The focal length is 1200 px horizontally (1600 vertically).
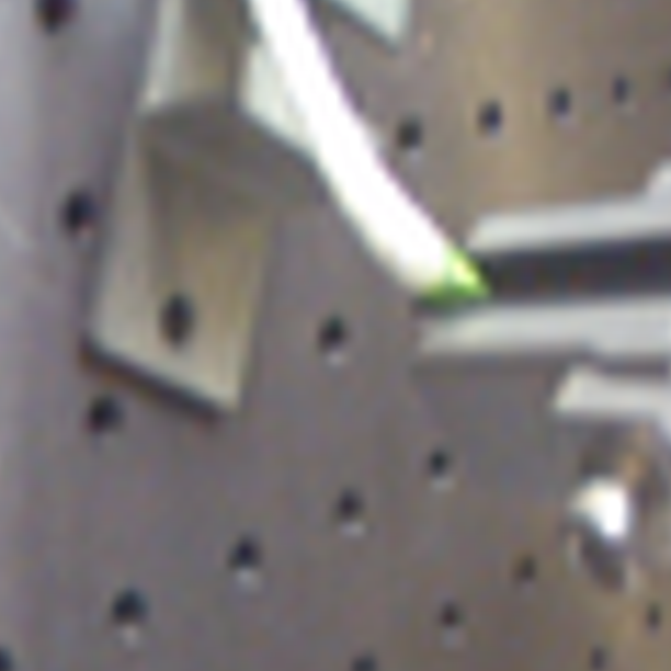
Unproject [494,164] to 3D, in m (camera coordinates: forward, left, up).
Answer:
(0.247, -0.033, 0.027)

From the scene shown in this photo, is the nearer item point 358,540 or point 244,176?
point 244,176

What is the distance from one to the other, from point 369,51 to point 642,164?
0.303 ft

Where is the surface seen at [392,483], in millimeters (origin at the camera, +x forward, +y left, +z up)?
(229, -11, -21)

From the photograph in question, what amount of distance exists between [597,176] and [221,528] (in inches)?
4.64

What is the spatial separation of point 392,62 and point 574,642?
0.366 feet

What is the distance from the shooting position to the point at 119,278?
0.18 metres

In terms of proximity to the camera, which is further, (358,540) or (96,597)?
(358,540)

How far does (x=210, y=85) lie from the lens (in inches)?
7.05

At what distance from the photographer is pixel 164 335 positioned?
198mm

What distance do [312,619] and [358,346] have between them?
39 millimetres

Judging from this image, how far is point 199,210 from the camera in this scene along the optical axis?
19.4 centimetres

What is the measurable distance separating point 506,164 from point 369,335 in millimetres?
47

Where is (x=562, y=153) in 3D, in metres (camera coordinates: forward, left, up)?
(0.262, -0.051, 0.030)

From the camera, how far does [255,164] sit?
18.9 cm

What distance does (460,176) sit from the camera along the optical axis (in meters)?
0.24

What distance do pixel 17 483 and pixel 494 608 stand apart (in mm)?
114

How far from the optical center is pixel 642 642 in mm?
291

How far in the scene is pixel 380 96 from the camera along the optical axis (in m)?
0.23

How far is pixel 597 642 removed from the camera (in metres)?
0.28
